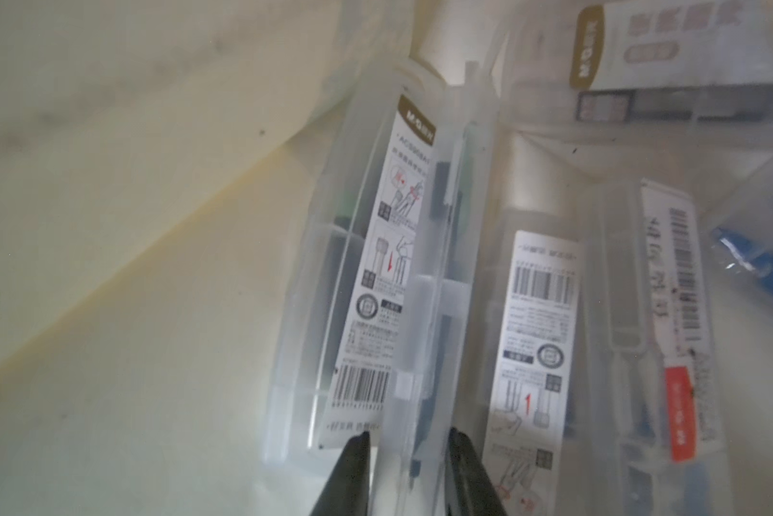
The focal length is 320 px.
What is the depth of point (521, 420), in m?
0.121
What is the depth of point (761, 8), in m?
0.078
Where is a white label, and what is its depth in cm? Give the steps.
Location: (540, 368)
Edges: (492, 384), (567, 392)
Span in the image = √((567 − 492)² + (392 − 384)²) = 75 px
Actual span ≈ 2.8 cm
Depth = focal length × actual span / span in the image = 320 × 2.8 / 75 = 11.9 cm
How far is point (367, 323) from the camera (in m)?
0.114
